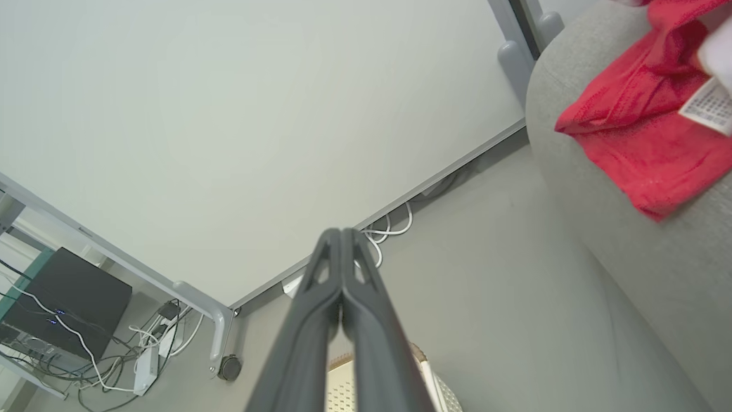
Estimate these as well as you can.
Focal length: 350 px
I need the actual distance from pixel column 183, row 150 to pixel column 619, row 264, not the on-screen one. Pixel column 619, row 264 lies at a distance from pixel column 183, row 150 of about 72.2 cm.
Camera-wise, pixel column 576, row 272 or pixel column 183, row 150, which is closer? Looking at pixel column 576, row 272 and pixel column 183, row 150, the camera sits closer to pixel column 576, row 272.
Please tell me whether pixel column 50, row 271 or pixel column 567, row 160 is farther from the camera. Between pixel column 50, row 271 and pixel column 567, row 160, the more distant from the lens is pixel column 50, row 271.
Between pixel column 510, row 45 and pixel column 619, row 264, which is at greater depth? Between pixel column 510, row 45 and pixel column 619, row 264, the greater distance from the camera belongs to pixel column 510, row 45.
